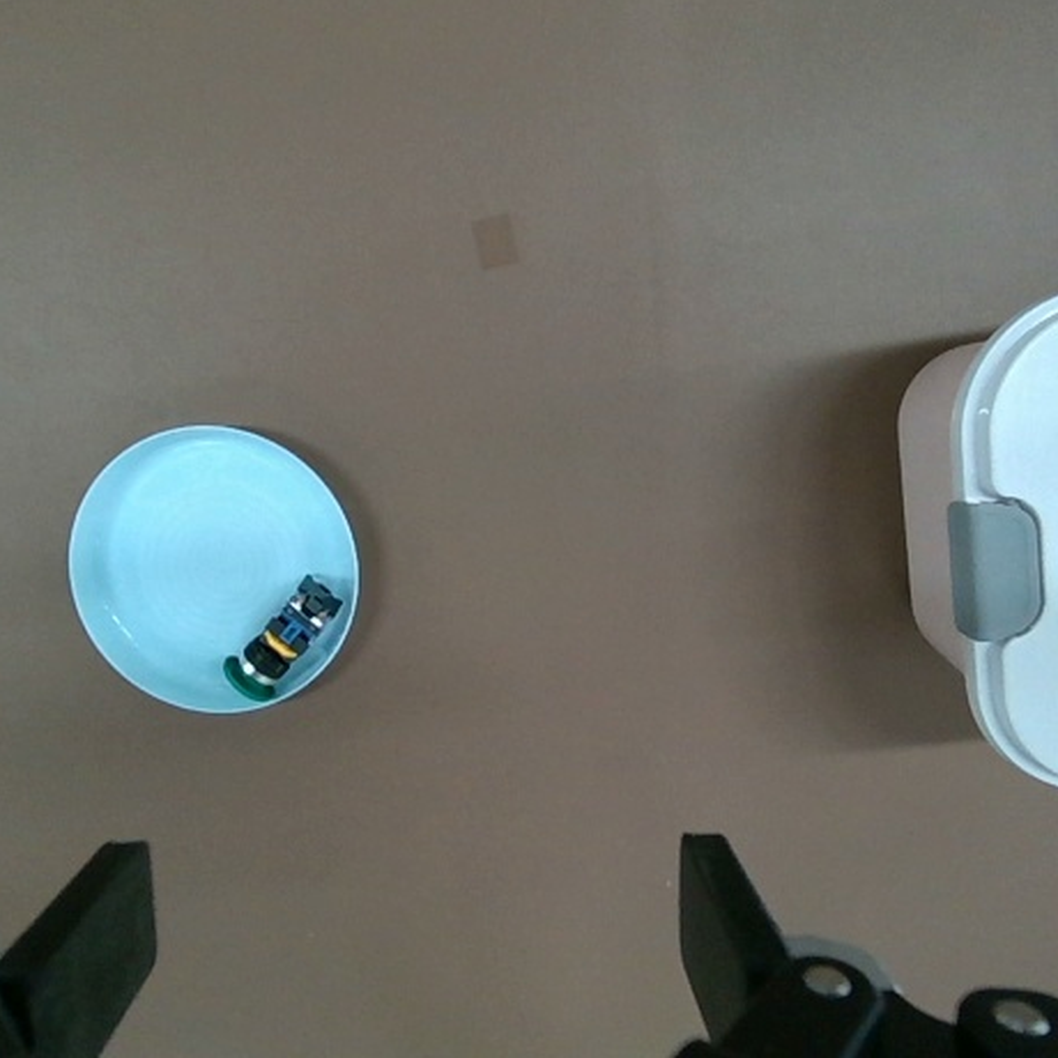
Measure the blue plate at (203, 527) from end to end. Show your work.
Actual size ~ 18.6 cm
Opposite edges: (70, 569), (357, 569)
Size in the image = 357 - 70 = 287 px
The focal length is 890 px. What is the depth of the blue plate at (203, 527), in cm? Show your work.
Depth = focal length * actual size / size in the image = 890 * 18.6 / 287 = 57.7 cm
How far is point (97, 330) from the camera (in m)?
0.56
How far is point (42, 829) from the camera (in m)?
0.61
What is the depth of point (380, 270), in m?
0.54
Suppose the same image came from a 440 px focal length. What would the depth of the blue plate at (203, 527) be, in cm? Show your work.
Depth = focal length * actual size / size in the image = 440 * 18.6 / 287 = 28.5 cm
